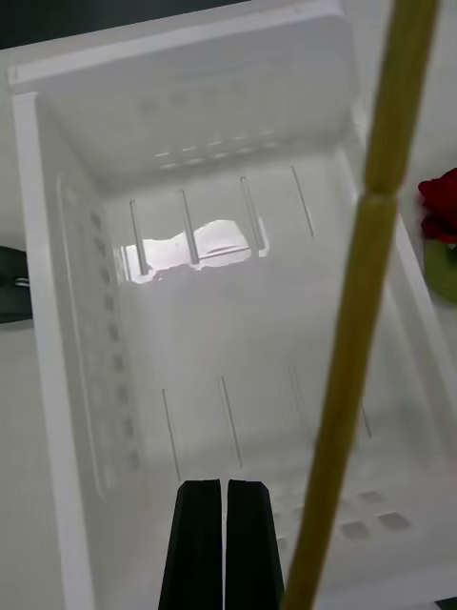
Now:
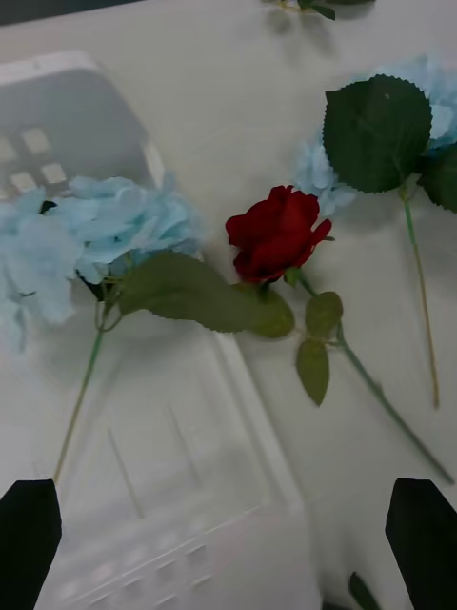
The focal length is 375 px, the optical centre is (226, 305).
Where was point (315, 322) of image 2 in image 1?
out of view
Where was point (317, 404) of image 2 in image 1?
out of view
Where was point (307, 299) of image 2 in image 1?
out of view
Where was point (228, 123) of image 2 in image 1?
[424, 93]
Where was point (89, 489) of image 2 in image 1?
[263, 413]
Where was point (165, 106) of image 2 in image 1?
[362, 74]
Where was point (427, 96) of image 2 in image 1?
out of view
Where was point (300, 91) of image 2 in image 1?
out of view
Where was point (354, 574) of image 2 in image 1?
out of view
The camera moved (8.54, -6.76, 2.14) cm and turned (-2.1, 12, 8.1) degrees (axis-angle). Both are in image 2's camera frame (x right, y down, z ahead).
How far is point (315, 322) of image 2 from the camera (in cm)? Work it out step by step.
Match in image 1: out of view, so can't triangulate
Depth by eye ≈ 35.1 cm
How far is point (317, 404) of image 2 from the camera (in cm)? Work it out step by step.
Match in image 1: out of view, so can't triangulate
Depth by eye ≈ 33.9 cm
